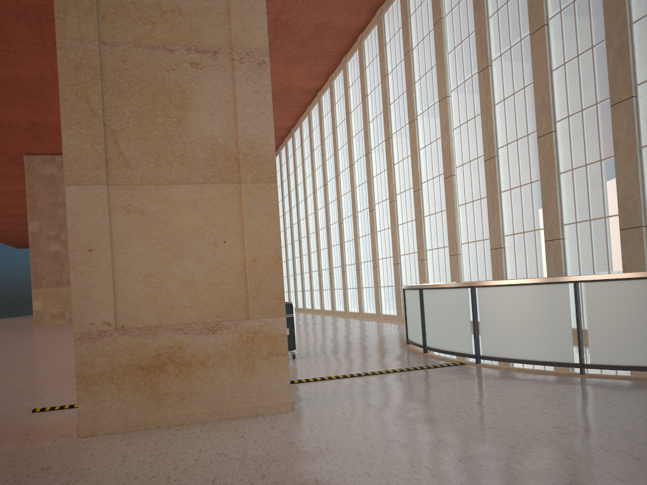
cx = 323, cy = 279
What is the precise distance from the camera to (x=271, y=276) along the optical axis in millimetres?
8549

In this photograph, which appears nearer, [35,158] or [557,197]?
[557,197]

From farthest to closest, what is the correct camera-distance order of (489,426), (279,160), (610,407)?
(279,160)
(610,407)
(489,426)

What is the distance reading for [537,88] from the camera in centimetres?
1875

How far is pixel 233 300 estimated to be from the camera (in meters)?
8.41

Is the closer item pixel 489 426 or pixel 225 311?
pixel 489 426

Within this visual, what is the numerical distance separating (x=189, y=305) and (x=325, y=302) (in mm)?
38430

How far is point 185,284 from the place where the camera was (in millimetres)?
8236

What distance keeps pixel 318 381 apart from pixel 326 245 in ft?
112

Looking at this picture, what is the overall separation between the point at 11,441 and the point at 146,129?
482 cm

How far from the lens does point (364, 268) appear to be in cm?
3680

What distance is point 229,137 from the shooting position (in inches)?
334

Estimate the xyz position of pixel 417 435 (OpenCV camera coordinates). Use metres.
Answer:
(1.14, 1.89, 6.75)

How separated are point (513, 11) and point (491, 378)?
50.7 ft

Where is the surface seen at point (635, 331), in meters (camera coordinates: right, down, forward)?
(5.21, 0.88, 9.32)

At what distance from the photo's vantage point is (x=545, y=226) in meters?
18.8

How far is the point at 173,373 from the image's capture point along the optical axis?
8118 mm

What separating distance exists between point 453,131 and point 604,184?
9297 mm

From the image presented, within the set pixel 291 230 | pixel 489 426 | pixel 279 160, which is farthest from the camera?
pixel 279 160

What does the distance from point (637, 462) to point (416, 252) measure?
23832 mm

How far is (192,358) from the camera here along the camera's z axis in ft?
26.9

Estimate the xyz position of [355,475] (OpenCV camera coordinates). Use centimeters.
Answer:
(31, 192, 546)
